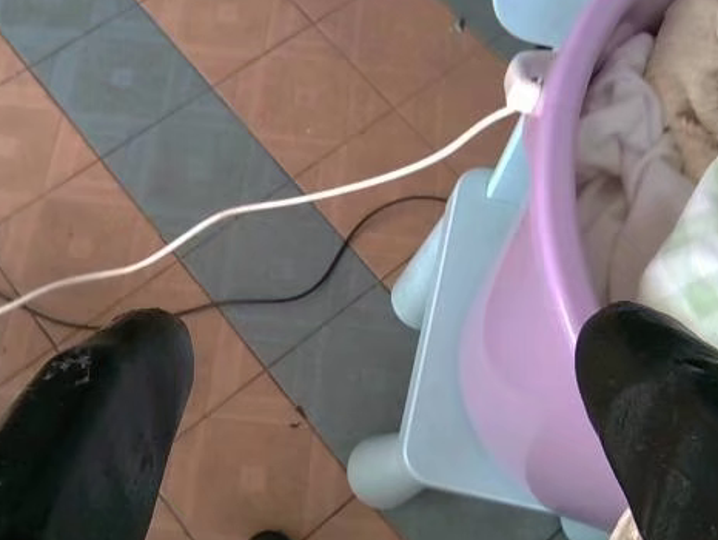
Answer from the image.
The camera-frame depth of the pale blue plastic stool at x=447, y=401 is 481 mm.
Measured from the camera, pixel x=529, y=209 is 232 mm away.
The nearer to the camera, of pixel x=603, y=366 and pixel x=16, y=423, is pixel x=16, y=423.
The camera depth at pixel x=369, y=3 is 935 mm.
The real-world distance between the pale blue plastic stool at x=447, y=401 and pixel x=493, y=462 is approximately 57 mm.
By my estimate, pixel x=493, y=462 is 466 mm from the camera.
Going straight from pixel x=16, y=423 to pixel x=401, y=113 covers 868 mm.
